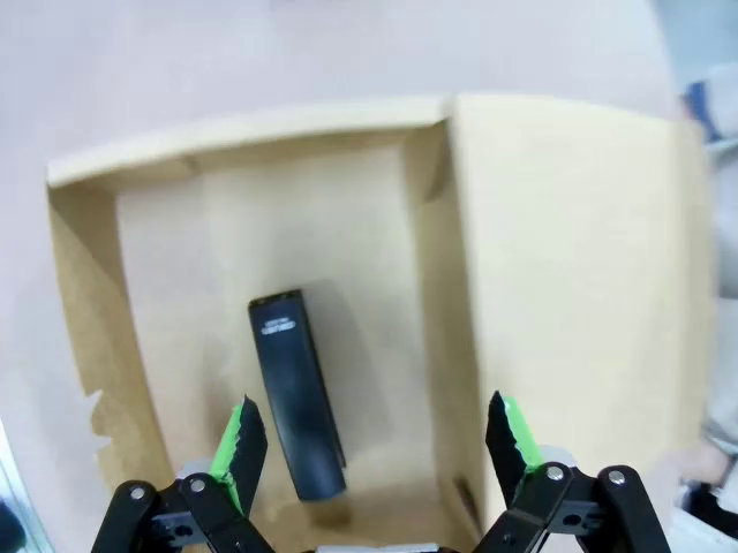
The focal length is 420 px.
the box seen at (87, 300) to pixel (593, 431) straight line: 10.8in
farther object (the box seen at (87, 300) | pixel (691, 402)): Pixel (691, 402)
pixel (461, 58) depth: 10.0in
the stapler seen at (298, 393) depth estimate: 8.3in
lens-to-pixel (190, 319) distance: 9.4in
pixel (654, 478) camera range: 12.1in
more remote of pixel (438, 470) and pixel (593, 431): Pixel (438, 470)
